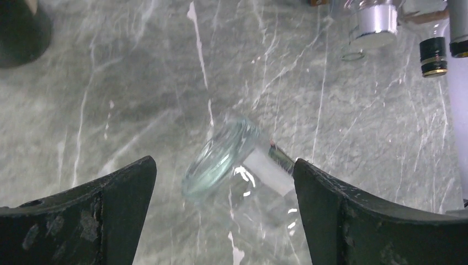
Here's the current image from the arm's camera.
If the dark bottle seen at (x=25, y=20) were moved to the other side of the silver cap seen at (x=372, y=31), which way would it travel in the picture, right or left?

Right.

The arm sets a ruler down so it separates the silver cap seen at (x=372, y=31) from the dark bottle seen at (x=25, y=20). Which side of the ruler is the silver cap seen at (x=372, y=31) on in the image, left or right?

Right.

